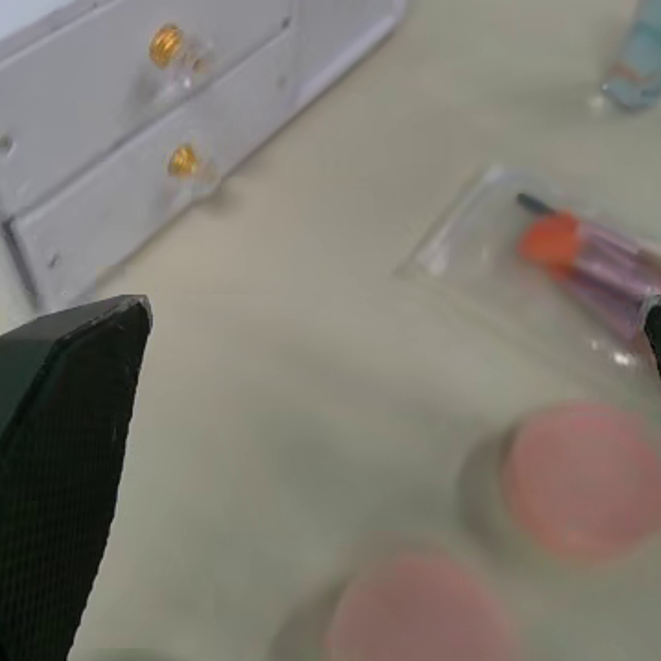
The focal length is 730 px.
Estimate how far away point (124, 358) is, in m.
0.09
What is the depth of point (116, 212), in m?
0.27
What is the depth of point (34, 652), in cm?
6.5
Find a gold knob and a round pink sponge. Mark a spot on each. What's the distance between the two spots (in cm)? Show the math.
Gold knob: at (166, 45), depth ≈ 24.6 cm
Round pink sponge: at (586, 487), depth ≈ 25.4 cm
Gap across the image ≈ 21.2 cm
Depth gap = 25.4 - 24.6 = 0.8 cm
Distance = √(gap across the image² + depth gap²) = √(21.2² + 0.8²) = 21.2 cm
